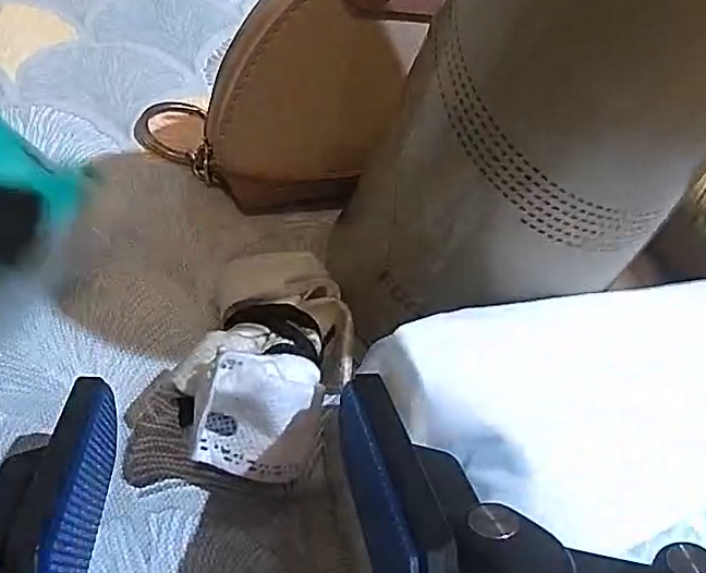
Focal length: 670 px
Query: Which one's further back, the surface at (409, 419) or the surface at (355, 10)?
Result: the surface at (355, 10)
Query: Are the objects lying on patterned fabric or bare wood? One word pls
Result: Fabric
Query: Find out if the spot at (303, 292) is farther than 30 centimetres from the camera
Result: nope
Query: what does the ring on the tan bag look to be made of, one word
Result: Metal
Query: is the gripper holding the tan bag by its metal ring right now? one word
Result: No
